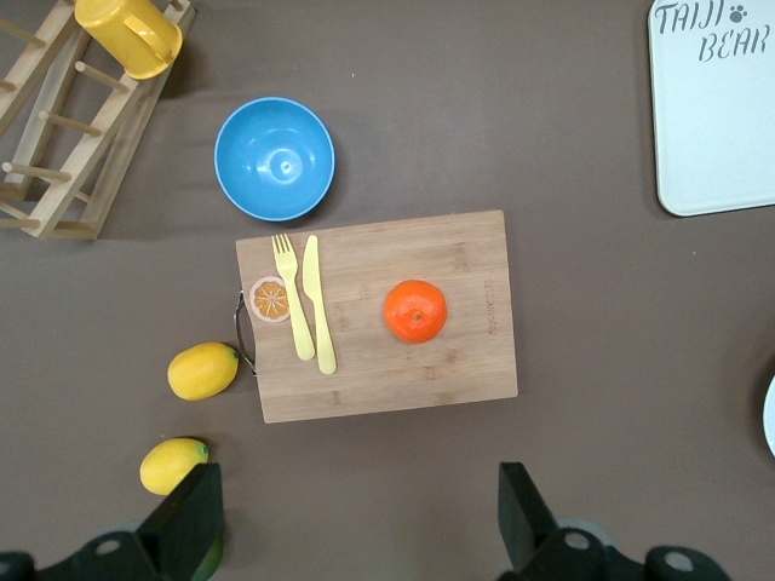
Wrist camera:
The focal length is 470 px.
If the picture were rotated 90 degrees clockwise, would the fruit seen at x=415, y=305 appear below or above the orange seen at x=268, y=299?
below
Poking the fruit seen at x=415, y=305 so it drifts away from the orange seen at x=268, y=299: right or left side, as the camera sees it?
left
